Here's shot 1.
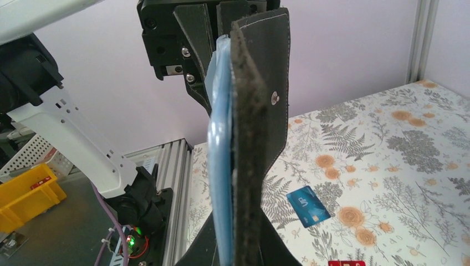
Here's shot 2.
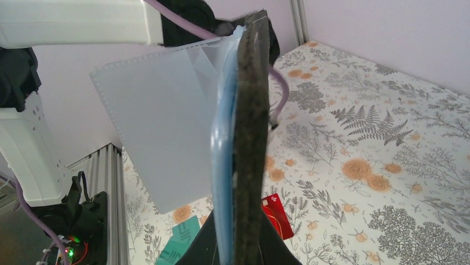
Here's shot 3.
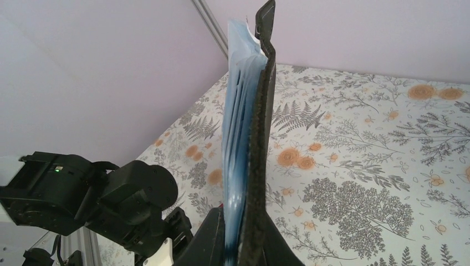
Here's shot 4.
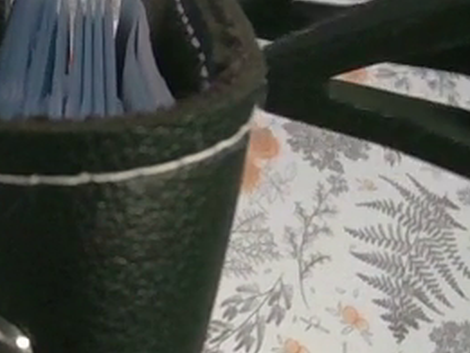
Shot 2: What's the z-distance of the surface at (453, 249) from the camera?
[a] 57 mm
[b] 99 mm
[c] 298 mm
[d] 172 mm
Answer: [c]
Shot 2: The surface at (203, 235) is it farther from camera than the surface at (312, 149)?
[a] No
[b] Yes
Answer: [a]
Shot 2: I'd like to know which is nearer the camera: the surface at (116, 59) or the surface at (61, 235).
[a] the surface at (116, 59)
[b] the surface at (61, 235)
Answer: [b]
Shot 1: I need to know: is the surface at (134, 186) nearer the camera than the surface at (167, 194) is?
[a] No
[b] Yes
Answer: [b]
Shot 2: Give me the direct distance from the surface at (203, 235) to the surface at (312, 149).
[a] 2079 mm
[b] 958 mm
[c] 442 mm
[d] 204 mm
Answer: [c]
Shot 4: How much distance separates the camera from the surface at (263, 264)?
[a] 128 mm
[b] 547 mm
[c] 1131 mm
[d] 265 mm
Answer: [b]
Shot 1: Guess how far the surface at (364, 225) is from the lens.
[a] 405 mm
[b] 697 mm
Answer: [a]
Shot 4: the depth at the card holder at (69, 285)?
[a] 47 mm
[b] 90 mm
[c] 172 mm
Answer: [a]
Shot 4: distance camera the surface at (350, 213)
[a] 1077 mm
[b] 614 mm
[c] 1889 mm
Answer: [b]
